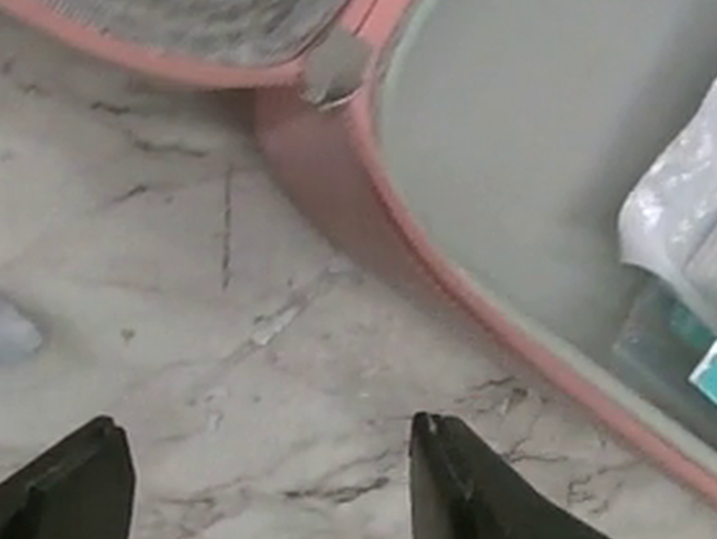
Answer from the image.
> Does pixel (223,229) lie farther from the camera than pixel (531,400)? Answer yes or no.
No.
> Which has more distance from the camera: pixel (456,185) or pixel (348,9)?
pixel (456,185)
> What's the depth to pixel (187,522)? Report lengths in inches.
10.5
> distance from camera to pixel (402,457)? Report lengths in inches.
11.2
